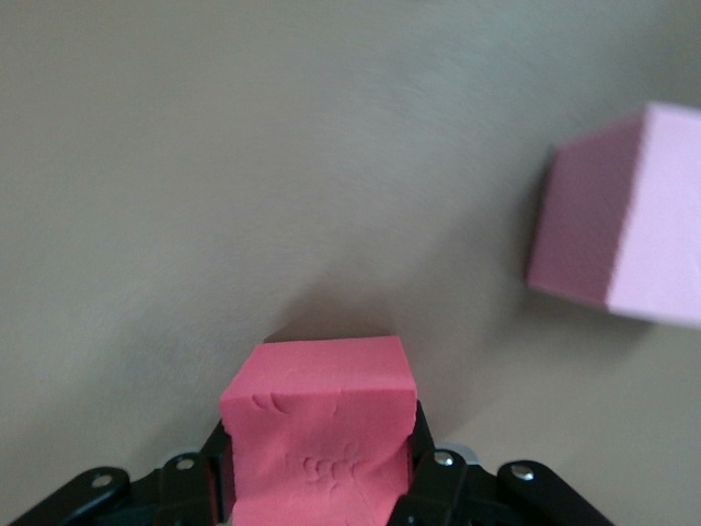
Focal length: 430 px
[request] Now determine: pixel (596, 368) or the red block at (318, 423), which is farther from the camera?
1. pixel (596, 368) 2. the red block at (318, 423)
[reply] 1. pixel (596, 368)
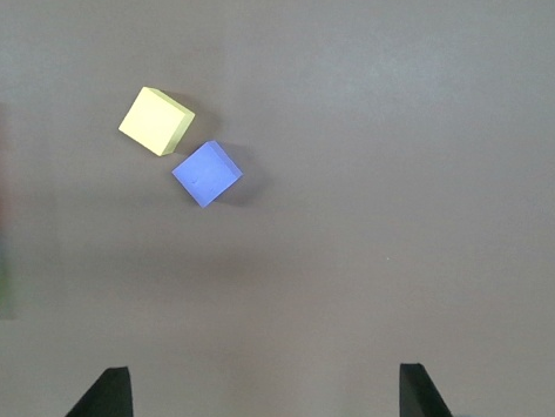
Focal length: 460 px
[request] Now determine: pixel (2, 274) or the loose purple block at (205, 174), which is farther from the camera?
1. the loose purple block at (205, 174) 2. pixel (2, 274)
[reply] 2. pixel (2, 274)
